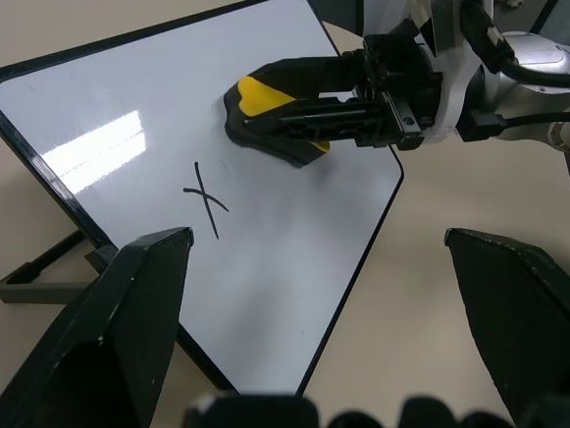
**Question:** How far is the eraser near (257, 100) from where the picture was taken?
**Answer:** 218 millimeters

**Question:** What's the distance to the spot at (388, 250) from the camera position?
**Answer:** 308 millimeters

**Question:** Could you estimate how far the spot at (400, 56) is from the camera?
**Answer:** 209 millimeters

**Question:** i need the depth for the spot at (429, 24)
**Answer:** 183 millimeters

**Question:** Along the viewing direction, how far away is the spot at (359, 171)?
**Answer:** 316 millimeters

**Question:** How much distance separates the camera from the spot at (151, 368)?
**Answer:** 74 millimeters

